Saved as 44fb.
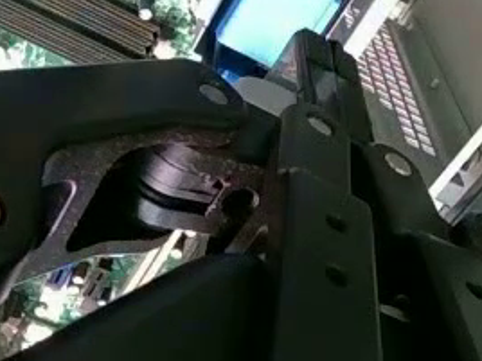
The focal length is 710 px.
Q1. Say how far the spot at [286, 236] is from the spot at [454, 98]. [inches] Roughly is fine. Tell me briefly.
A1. The distance is about 7 inches.

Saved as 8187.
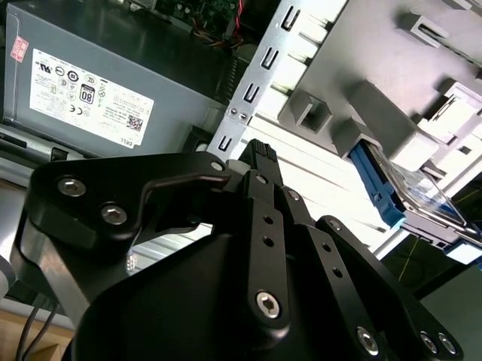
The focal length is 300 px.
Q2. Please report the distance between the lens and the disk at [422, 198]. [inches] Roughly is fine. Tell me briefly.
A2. Close to 11 inches.

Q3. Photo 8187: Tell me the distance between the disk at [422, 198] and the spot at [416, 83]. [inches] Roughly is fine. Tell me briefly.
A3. My estimate is 6 inches.

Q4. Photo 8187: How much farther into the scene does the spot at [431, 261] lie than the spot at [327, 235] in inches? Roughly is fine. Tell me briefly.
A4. Around 59 inches deeper.

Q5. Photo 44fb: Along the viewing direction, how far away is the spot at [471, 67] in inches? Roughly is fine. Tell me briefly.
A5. 10 inches from the camera.

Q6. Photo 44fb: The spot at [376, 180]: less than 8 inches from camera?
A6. yes

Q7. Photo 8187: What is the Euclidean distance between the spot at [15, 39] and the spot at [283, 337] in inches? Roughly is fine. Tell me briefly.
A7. It's about 9 inches.

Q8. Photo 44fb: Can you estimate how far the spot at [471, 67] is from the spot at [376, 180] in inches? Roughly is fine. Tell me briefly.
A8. Just about 6 inches.

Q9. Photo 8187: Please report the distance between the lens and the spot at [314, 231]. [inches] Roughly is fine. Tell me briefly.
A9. Somewhere near 4 inches.

